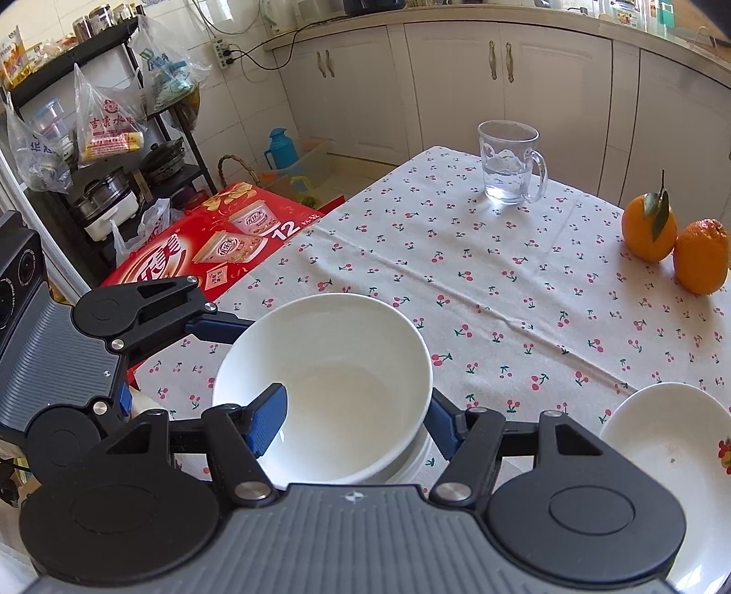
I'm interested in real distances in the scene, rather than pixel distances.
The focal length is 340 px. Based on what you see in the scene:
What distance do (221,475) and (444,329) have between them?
26.5 centimetres

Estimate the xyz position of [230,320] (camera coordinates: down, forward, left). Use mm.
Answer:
(3, 182, 69)

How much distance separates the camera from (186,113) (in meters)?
1.026

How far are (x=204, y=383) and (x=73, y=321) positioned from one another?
184 millimetres

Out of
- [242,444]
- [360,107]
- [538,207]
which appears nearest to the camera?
[242,444]

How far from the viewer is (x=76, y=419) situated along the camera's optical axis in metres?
0.110

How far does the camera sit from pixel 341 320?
0.179 meters

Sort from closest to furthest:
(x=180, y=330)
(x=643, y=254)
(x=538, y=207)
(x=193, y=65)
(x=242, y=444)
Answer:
(x=242, y=444) < (x=180, y=330) < (x=643, y=254) < (x=538, y=207) < (x=193, y=65)

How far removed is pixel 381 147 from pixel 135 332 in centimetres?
155.9

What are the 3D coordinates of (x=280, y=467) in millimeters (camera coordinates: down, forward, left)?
(70, 142, 34)

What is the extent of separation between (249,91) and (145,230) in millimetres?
1027

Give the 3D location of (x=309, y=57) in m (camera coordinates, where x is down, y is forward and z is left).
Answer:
(-1.244, 1.294, 0.219)

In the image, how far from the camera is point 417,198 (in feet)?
1.471

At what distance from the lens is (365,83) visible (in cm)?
123.6

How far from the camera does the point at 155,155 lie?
1.148 metres

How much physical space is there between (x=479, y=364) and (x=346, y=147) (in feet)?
5.380

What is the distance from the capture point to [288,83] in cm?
150.9

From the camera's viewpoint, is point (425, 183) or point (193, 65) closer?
point (425, 183)

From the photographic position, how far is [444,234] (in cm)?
38.7

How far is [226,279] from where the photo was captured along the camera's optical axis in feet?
1.508

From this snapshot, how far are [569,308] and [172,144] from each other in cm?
149.6

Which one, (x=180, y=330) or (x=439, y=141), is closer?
(x=180, y=330)

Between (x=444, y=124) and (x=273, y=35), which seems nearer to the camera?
(x=444, y=124)
